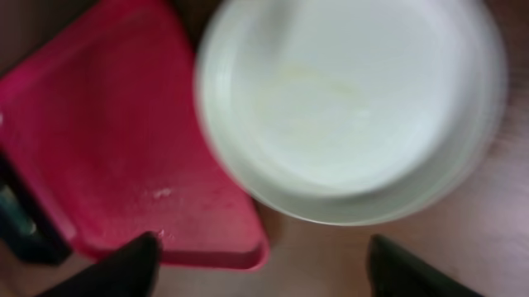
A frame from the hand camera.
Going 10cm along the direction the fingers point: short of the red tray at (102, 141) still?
Yes
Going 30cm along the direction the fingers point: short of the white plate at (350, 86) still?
No
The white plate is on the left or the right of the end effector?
right
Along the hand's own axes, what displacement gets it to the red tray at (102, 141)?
Left 20.5cm; down 6.2cm; forward 23.8cm
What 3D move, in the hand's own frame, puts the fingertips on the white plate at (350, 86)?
Right 6.3cm; up 3.1cm; forward 12.2cm
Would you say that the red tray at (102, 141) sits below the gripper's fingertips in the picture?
No
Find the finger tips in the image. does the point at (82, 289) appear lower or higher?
Lower
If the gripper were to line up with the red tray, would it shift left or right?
left
